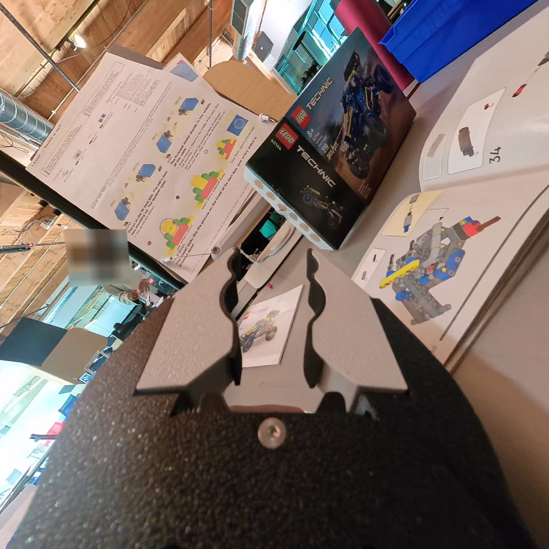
point (x=122, y=25) depth (from camera): 321 cm
Euclidean the washer at (x=272, y=431)–point (x=117, y=7): 500 cm
point (x=80, y=380) depth: 187 cm
point (x=315, y=272) camera range: 11 cm
point (x=315, y=272) / point (x=266, y=276) distance: 31 cm
distance point (x=294, y=493) to point (x=71, y=402): 672 cm
